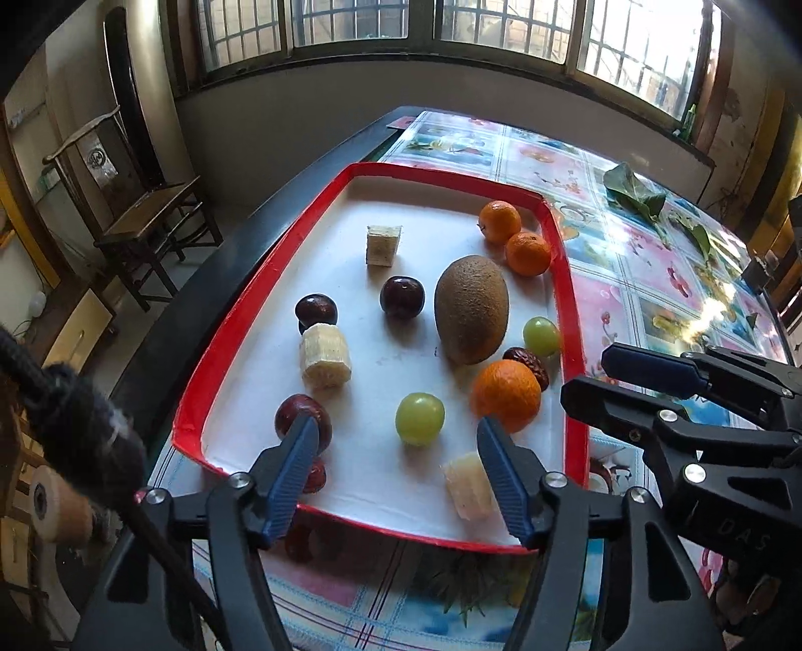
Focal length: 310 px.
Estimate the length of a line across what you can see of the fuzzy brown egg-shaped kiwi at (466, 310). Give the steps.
Real span ≈ 4.0 cm
Endpoints: (434, 310), (509, 310)
Span in pixels = 509 - 434 = 75 px
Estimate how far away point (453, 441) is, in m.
0.15
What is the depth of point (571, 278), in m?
0.18
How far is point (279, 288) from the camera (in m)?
0.20
